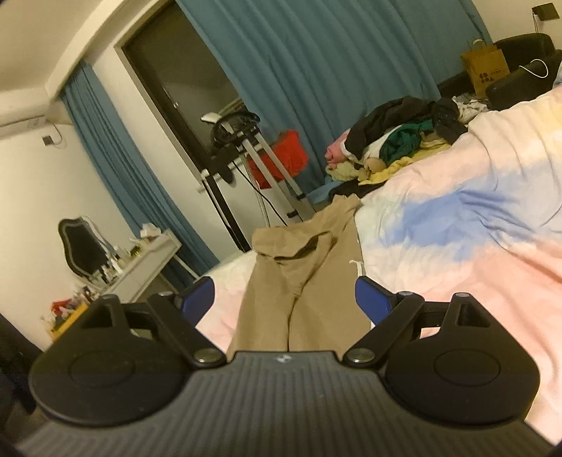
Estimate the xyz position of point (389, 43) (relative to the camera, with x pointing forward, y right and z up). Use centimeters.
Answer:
(119.6, 61.0, 103.9)

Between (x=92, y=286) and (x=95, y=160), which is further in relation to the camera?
(x=95, y=160)

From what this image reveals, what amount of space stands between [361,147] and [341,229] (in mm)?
743

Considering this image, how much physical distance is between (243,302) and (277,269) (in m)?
0.10

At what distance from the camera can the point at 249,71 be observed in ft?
4.51

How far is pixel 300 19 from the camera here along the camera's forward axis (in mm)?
1214

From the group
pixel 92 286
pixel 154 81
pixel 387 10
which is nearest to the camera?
pixel 387 10

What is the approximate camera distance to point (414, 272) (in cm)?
33.5

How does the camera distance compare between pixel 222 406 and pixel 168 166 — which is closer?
pixel 222 406

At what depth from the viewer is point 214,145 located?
0.99 meters

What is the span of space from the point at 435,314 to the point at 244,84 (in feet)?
5.19

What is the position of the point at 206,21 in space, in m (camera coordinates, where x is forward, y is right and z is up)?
(1.231, -0.497, 1.237)

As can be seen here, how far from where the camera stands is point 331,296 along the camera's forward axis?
1.262 feet

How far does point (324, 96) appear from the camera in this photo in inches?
55.60

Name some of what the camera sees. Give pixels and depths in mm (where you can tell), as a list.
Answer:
- brown paper bag (487, 69)
- white worktop (141, 260): 1435 mm

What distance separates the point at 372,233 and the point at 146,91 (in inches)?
78.25

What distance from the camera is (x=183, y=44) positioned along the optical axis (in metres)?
1.52

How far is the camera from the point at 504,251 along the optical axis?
0.25 metres
